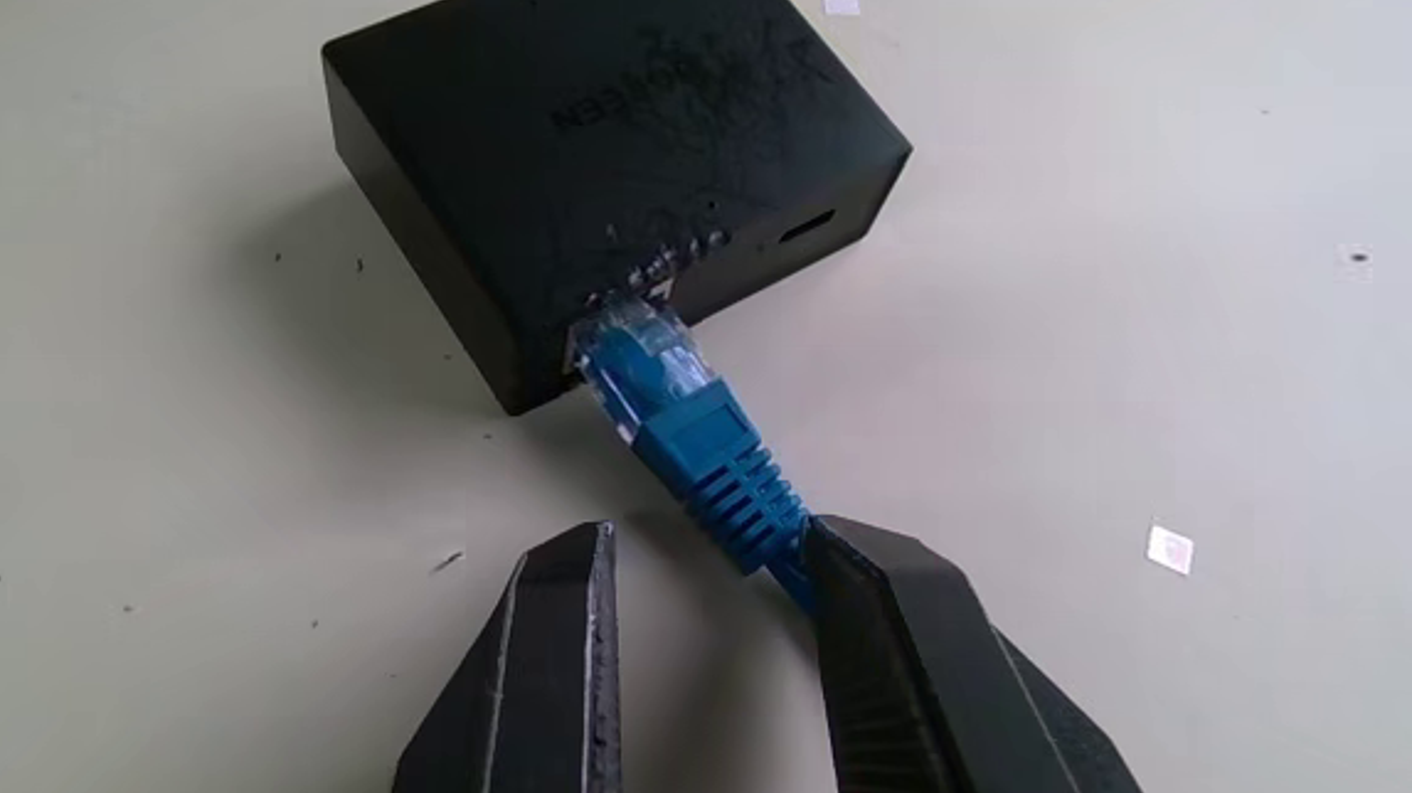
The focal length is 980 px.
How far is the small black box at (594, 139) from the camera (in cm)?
11.6
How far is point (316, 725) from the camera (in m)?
0.099
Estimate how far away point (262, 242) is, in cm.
12.0
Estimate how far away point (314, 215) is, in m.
0.122
